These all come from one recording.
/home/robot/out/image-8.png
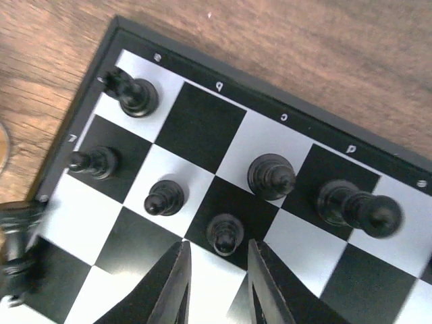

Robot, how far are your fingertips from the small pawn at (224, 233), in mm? 9 mm
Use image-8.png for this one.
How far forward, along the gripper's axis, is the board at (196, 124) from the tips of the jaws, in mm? 42 mm
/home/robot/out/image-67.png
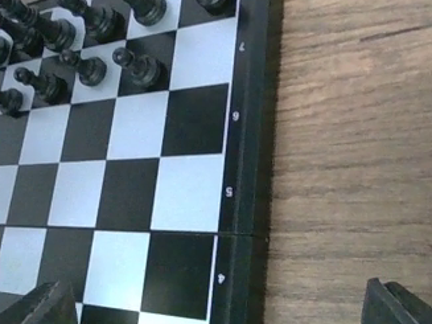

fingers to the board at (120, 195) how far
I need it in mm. 144 mm
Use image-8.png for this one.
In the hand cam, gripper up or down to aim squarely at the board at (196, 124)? up
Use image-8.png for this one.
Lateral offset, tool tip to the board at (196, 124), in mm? left 10 mm
